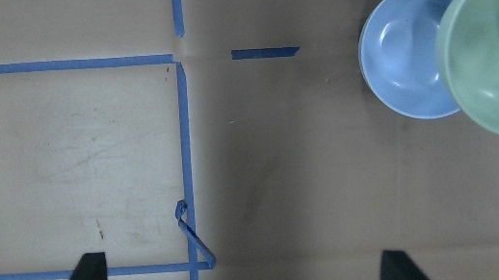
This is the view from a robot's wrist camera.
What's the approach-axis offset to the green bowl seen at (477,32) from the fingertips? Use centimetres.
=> Close to 24.7 centimetres.
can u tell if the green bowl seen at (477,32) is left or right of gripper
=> Right!
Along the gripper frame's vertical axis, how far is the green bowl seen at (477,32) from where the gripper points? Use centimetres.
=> You'd move 8.7 centimetres up.
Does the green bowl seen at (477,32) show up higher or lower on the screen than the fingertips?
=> In the image, the green bowl seen at (477,32) appears higher than the fingertips.
